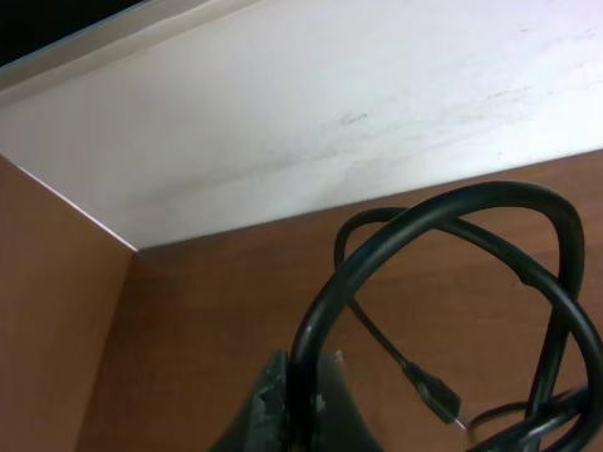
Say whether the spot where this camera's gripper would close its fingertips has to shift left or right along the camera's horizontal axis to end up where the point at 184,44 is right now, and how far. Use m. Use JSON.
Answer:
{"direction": "left", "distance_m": 0.139}

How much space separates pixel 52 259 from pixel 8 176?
0.147m

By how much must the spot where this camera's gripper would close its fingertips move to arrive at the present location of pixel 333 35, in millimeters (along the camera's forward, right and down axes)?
(367, 36, -250)

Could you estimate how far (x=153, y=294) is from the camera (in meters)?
0.766

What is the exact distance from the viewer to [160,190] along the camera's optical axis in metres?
0.702

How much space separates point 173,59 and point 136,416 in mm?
525

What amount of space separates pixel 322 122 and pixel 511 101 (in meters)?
0.248

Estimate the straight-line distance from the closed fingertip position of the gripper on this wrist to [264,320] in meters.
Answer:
0.558

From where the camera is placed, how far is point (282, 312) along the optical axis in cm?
63.5

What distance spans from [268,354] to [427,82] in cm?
43.4

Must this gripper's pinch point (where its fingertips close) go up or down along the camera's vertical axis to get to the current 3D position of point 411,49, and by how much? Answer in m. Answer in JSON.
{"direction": "up", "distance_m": 0.239}

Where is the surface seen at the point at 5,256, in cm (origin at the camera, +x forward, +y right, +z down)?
(61.3, -44.3, 4.6)

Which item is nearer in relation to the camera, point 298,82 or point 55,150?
point 298,82

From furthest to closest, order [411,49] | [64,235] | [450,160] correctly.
[64,235] > [450,160] > [411,49]

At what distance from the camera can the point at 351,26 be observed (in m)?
0.453

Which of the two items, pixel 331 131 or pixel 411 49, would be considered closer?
pixel 411 49

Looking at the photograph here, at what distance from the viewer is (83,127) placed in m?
0.592

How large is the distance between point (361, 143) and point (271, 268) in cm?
25.4

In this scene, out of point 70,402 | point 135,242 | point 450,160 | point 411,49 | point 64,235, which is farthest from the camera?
point 135,242

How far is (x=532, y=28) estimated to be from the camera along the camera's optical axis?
17.42 inches

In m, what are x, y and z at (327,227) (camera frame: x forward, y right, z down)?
(0.693, 0.044, 0.003)

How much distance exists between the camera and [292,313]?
62.6 centimetres

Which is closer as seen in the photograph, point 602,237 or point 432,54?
point 432,54

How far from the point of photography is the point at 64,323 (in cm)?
67.6

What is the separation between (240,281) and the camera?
2.305ft

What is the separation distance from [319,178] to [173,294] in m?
0.341

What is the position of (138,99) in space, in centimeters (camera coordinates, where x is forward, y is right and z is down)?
(54.8, -21.8, -16.9)
